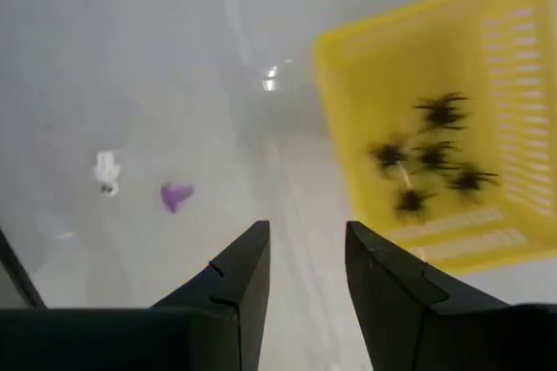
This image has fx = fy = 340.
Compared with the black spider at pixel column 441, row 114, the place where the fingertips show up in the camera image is lower.
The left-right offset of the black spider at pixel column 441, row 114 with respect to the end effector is 9.4 centimetres right.
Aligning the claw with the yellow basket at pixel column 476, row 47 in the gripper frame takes 10.8 centimetres right and 6.2 centimetres up.
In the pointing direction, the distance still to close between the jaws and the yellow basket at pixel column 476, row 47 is 12.6 centimetres.
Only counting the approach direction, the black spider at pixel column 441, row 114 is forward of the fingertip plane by 12.8 centimetres.
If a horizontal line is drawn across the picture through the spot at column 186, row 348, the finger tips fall above it.
